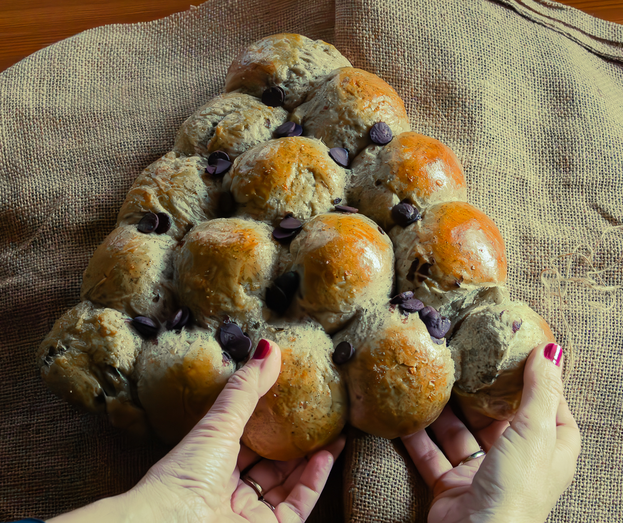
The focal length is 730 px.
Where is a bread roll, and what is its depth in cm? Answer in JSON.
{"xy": [299, 398], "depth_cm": 36.4}
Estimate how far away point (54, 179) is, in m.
0.523
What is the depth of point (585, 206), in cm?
51.5
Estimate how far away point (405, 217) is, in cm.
38.9
